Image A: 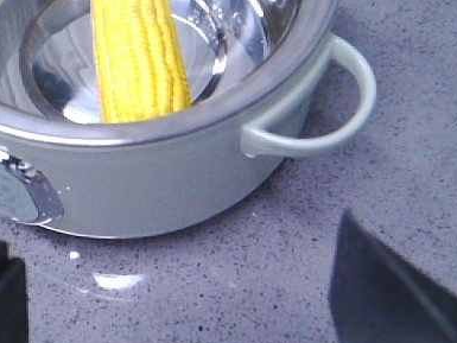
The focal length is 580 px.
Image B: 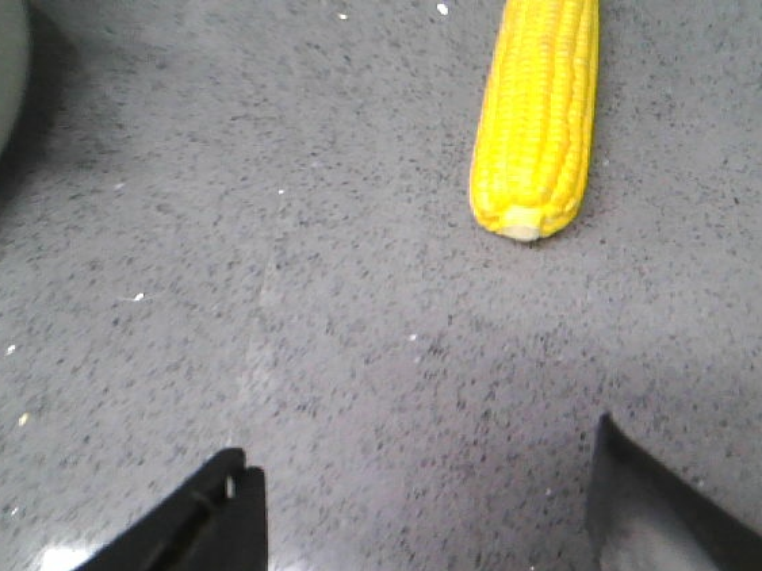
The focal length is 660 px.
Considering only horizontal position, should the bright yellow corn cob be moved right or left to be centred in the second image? left
